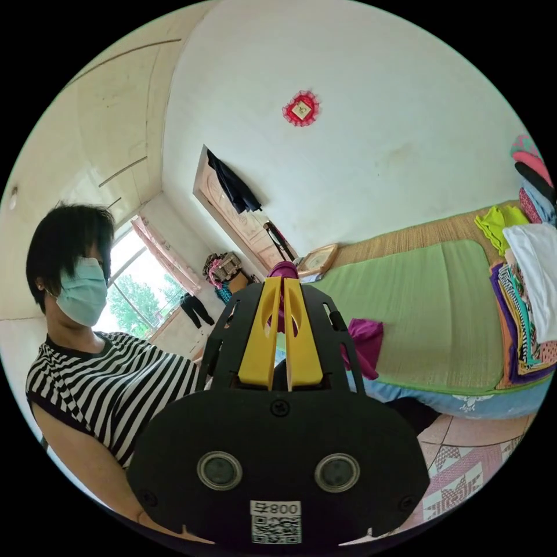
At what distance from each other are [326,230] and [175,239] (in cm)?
288.2

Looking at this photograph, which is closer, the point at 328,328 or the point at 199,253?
the point at 328,328

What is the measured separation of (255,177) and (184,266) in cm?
227.6

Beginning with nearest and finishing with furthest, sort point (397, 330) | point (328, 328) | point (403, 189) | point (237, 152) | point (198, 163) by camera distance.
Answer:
point (328, 328) < point (397, 330) < point (403, 189) < point (237, 152) < point (198, 163)

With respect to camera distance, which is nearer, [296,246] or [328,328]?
[328,328]

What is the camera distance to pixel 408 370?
0.351 m

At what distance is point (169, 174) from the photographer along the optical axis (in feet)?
6.573

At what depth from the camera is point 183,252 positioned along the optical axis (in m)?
2.813

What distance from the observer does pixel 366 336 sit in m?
0.557

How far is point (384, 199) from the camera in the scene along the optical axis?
820 mm

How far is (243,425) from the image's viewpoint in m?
0.039

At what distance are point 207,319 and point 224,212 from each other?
197.8 cm

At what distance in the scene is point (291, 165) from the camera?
1016mm

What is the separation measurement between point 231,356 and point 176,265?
3262 millimetres

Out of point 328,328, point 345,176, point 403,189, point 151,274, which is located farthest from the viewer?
point 151,274

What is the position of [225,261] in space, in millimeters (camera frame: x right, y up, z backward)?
(-864, 323, -2475)

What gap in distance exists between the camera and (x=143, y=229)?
2349mm

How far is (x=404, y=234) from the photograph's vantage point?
81.5cm

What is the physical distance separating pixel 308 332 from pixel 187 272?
3.233 m

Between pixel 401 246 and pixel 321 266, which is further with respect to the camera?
pixel 321 266

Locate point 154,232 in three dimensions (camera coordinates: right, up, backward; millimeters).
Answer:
(-2423, 944, -2470)

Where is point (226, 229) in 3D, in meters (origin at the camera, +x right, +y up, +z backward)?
(-0.808, 0.791, -2.281)
